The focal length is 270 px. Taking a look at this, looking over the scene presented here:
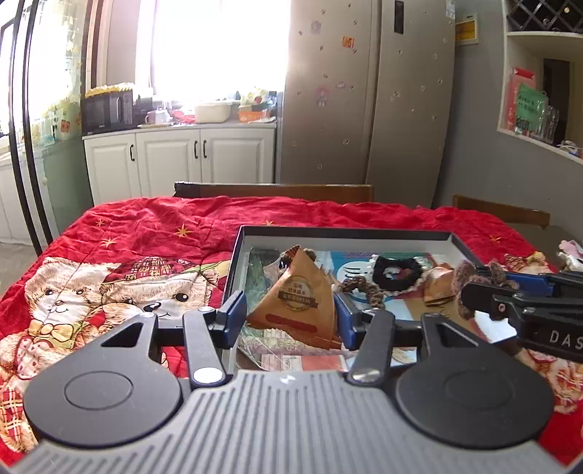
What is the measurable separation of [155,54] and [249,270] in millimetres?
2156

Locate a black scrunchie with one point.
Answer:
(394, 271)

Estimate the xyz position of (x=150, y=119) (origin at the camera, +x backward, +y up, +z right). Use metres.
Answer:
(-1.531, 0.750, -0.922)

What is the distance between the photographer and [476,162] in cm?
111.8

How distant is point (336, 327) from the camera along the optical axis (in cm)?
13.0

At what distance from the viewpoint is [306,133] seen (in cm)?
122.1

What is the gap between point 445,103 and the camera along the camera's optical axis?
117.4 centimetres

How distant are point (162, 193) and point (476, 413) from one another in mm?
1865

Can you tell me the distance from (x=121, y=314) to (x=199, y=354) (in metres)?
0.233

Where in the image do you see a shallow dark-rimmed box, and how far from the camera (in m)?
[339,233], 0.357 m

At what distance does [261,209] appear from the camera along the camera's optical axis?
467 millimetres

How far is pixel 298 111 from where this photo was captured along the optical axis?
117.0 centimetres

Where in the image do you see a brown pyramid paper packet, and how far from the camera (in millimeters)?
[297,295], 134 millimeters

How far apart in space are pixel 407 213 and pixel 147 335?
51.4 centimetres

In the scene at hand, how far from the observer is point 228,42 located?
1.622 metres

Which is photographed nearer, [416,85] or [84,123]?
[416,85]

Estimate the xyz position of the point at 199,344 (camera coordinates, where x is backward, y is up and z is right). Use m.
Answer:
(-0.077, -0.035, -0.028)

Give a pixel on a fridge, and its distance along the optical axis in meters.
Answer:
[363, 90], 1.134 meters

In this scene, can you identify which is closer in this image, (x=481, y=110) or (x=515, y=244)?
(x=515, y=244)

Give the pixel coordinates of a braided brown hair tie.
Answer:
(360, 286)

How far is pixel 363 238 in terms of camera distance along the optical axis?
36.0cm

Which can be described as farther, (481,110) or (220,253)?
(481,110)
